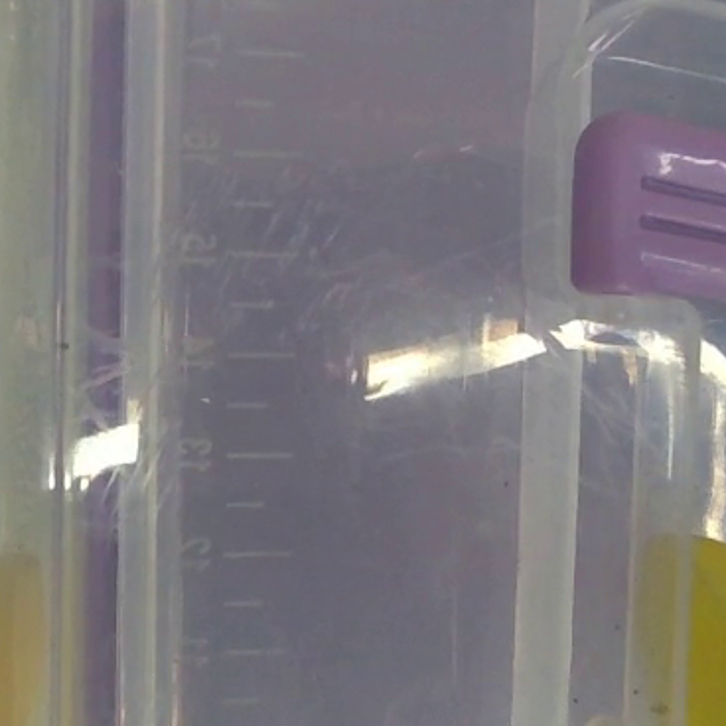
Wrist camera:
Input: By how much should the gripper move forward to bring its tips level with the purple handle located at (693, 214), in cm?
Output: Approximately 9.1 centimetres.
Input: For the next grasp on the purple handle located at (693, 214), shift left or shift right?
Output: Right.
